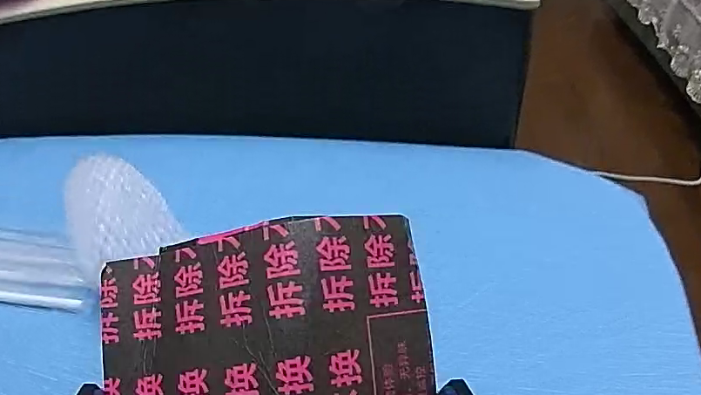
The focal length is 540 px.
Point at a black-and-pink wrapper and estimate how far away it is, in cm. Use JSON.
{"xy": [263, 350], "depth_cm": 10.5}
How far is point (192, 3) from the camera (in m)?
0.288
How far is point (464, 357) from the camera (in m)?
0.207
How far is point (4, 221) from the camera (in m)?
0.307
